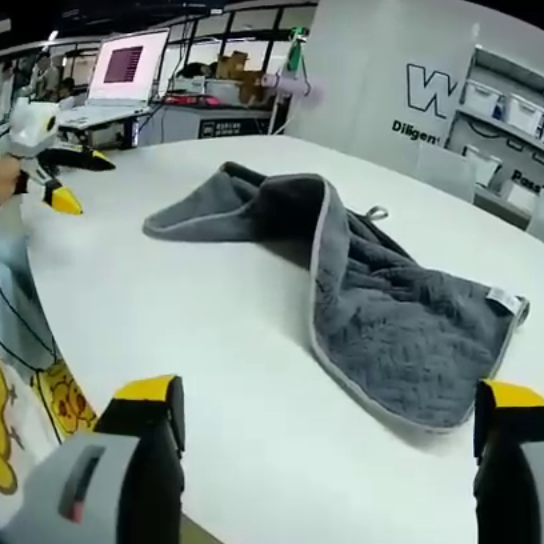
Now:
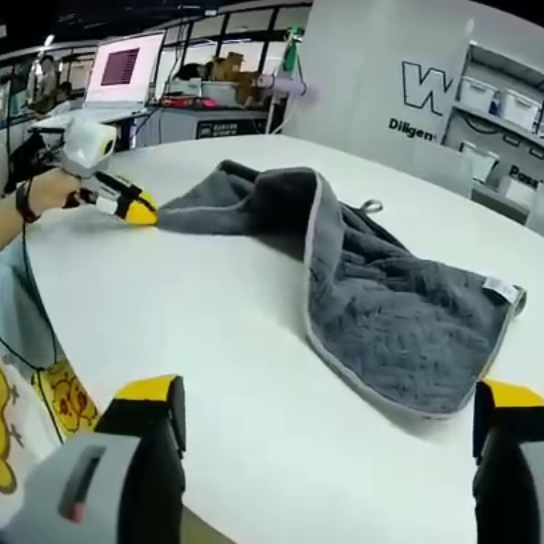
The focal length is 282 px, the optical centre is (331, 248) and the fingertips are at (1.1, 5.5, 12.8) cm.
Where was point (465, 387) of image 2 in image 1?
[468, 400]
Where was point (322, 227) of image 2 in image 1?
[328, 237]
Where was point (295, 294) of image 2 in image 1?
[300, 303]
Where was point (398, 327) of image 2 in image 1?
[402, 339]
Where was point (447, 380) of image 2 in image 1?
[450, 393]
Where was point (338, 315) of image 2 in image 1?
[342, 326]
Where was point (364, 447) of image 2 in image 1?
[367, 459]
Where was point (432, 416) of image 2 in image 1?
[434, 430]
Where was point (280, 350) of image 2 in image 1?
[283, 359]
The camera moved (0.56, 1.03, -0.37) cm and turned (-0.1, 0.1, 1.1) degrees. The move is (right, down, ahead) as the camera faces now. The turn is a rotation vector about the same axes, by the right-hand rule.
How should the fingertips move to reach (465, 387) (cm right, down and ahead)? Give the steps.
Match in image 1: (468, 400)
Lens distortion: too large to triangulate
Depth by eye ≈ 22.9 cm
Right of the camera ≈ 13.2 cm
Down from the camera ≈ 13.7 cm
Offset = (right, down, depth) - fingertips = (13.2, 13.7, 22.9) - (1.1, 5.5, 12.8) = (12.1, 8.2, 10.1) cm
Would the fingertips close on that exact spot? no
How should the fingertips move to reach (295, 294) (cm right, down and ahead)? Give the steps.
Match in image 1: (300, 303)
Lens distortion: small
Without the rotation = (300, 303) rotated by (0.1, -0.1, -1.1) degrees = (301, 303)
Parallax in y = 303 - 294 = 9 px, too small to triangulate
Depth by eye ≈ 32.2 cm
Right of the camera = (x - centre x) * depth / focal length = (295 - 331) * 32.2 / 282 = -4.1 cm
Down from the camera = (y - centre y) * depth / focal length = (294 - 248) * 32.2 / 282 = 5.3 cm
Offset = (right, down, depth) - fingertips = (-4.1, 5.3, 32.2) - (1.1, 5.5, 12.8) = (-5.2, -0.2, 19.4) cm
Would the fingertips close on that exact spot? no
